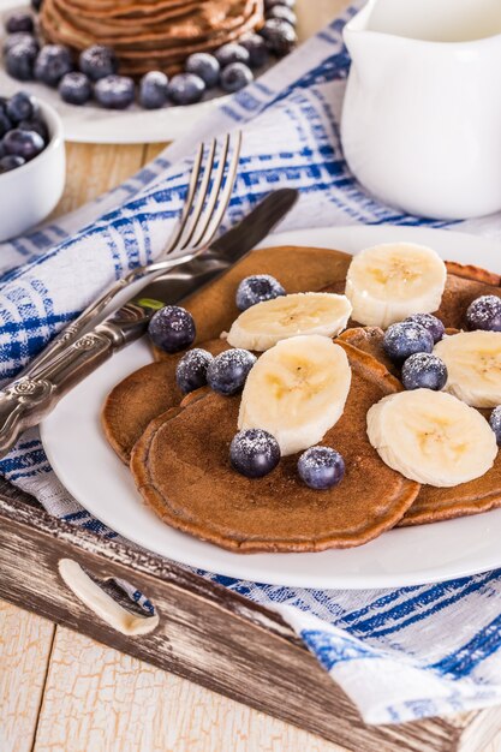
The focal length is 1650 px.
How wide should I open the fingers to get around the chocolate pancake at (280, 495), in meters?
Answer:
0.081 m.
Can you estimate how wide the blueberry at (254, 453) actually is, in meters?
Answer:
0.014 m.
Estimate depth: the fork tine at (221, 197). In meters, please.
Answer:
0.629 m.
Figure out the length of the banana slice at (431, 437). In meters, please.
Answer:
0.039 m.
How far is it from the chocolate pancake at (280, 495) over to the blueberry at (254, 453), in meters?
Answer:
0.015 m.
